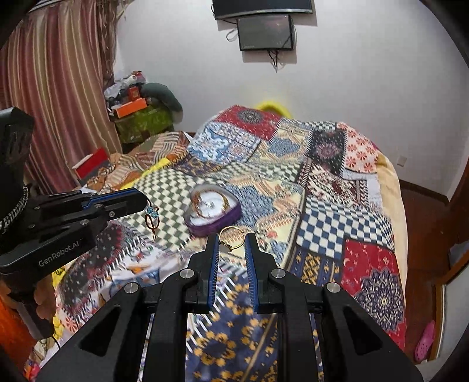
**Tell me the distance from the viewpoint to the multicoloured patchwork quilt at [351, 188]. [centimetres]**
45.6 cm.

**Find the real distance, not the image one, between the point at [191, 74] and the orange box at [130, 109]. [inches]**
24.7 in.

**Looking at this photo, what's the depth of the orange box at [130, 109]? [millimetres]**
1286 mm.

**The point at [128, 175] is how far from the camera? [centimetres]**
83.7 cm.

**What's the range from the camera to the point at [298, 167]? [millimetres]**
437 mm.

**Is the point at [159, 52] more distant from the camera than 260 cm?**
No.

